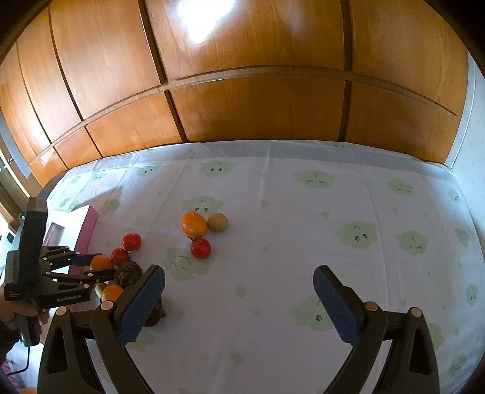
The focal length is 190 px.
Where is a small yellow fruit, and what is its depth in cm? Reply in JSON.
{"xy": [218, 222], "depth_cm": 24.2}
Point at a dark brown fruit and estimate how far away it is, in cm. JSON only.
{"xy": [128, 272], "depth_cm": 20.0}
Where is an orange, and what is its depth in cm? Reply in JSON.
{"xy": [192, 222], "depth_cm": 23.6}
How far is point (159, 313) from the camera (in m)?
0.17
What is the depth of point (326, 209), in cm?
24.8
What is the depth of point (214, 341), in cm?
16.2
